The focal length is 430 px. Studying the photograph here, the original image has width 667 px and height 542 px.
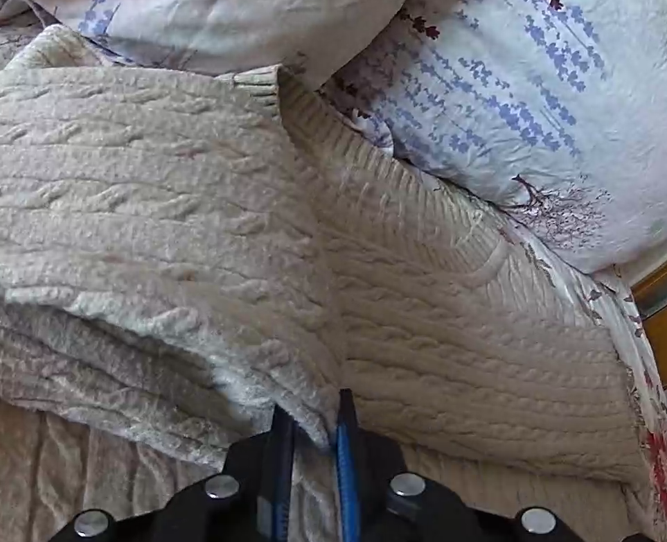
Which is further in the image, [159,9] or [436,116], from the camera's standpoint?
[436,116]

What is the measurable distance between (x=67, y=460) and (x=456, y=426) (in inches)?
5.90

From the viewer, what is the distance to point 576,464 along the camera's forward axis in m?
0.208

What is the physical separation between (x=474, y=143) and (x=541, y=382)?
0.173 m

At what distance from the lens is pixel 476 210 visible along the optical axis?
0.310m

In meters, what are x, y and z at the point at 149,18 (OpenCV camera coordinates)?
(-0.091, -0.130, 0.174)

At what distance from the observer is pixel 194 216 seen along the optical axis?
106mm

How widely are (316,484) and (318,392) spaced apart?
0.051 metres

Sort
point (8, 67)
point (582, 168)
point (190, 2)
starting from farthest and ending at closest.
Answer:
point (582, 168) > point (190, 2) > point (8, 67)

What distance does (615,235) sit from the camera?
0.346m

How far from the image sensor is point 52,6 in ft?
0.525

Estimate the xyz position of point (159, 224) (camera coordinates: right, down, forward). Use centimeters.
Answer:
(-4.3, -1.2, 9.9)

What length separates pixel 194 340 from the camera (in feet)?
0.285

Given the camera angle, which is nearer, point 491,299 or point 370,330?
point 370,330

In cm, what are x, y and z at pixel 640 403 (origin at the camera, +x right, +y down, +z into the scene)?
(35.0, 14.1, 37.3)

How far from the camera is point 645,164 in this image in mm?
278

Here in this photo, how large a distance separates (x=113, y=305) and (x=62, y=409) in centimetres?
4.3

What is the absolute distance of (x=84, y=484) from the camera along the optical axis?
9.0cm

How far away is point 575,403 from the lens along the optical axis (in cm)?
24.7

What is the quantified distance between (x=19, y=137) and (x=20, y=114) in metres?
0.013

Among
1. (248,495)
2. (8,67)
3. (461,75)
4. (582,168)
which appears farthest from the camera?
(582,168)

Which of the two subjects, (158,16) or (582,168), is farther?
(582,168)

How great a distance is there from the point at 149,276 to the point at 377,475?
0.213ft
